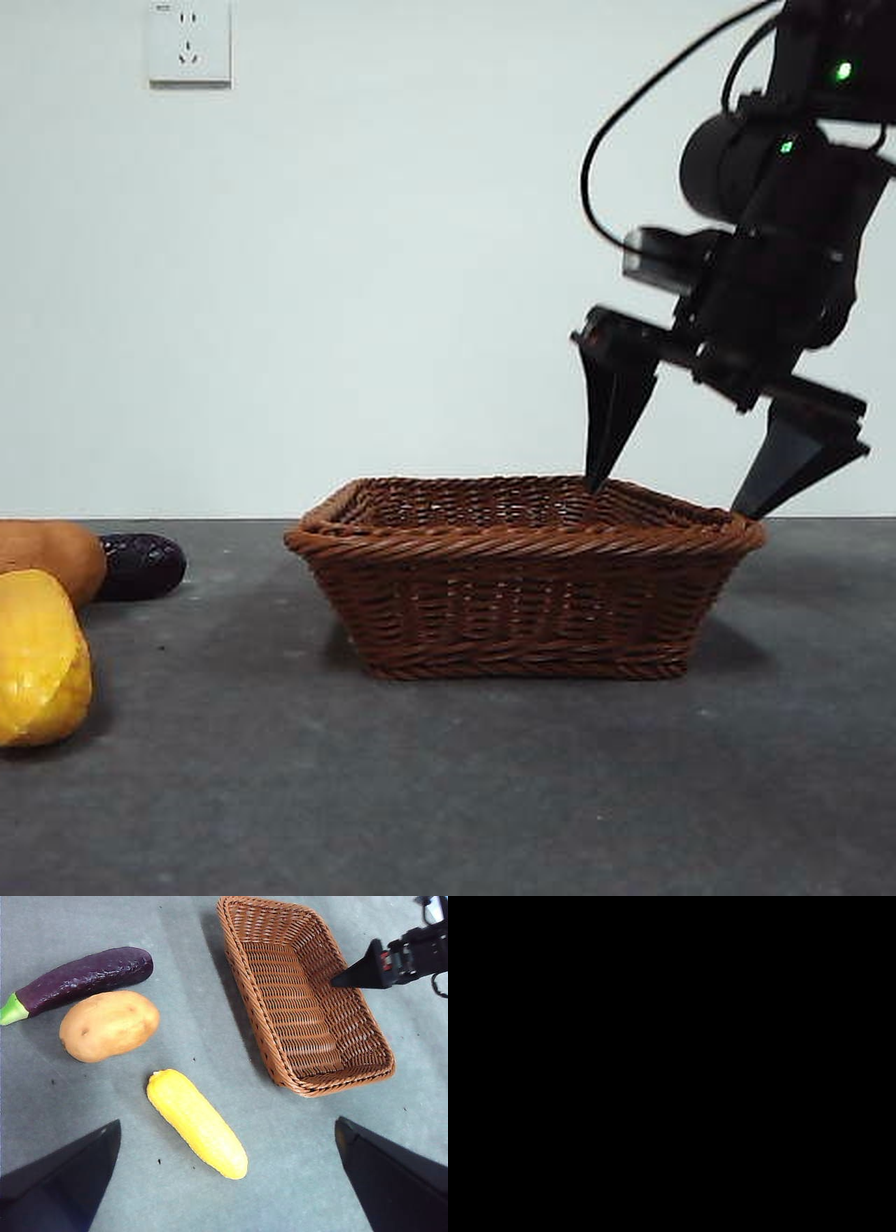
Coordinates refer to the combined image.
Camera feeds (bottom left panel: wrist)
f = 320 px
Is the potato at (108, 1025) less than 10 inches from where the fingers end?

Yes

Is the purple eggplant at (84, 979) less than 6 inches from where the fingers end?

No

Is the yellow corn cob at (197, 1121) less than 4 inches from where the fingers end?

No

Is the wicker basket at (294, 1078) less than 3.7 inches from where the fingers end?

No

